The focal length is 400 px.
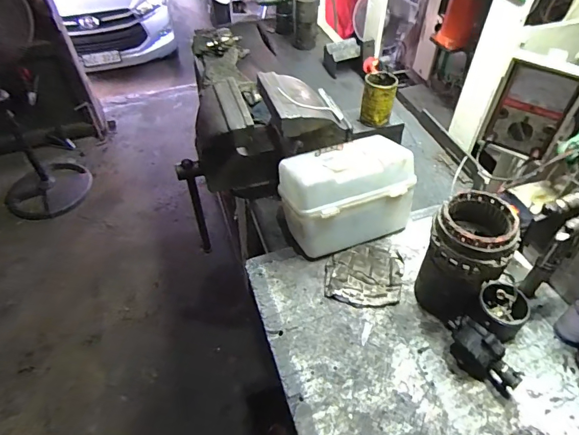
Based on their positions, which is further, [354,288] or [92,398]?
[92,398]

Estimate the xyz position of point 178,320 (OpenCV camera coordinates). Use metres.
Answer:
(-0.452, 0.417, 1.661)

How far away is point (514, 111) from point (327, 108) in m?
0.411

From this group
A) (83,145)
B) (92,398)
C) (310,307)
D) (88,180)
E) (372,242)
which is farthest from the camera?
(83,145)

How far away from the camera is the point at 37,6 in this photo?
177.4 cm

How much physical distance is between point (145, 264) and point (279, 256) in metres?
1.167

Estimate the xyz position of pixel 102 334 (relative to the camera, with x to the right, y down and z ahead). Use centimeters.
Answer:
(-72.8, 45.1, 159.4)

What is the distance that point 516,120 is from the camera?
69.9 cm

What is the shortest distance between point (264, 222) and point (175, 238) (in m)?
1.100

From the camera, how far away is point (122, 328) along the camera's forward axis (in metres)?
1.622

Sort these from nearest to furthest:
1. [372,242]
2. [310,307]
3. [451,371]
[451,371] < [310,307] < [372,242]

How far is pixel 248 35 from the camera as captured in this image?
1720 mm

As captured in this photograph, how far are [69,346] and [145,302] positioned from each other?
30.7 centimetres

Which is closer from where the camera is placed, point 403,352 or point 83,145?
point 403,352

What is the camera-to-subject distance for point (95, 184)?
2180 mm

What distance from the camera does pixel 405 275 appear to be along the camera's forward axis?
846 mm

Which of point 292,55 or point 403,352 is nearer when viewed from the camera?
point 403,352

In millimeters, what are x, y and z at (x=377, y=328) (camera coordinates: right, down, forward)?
(168, 211, 772)

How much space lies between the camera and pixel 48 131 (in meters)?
2.172

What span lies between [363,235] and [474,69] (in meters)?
0.651

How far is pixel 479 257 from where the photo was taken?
625 millimetres

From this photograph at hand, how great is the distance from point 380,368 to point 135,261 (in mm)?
1442

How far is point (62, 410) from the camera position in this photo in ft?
4.637
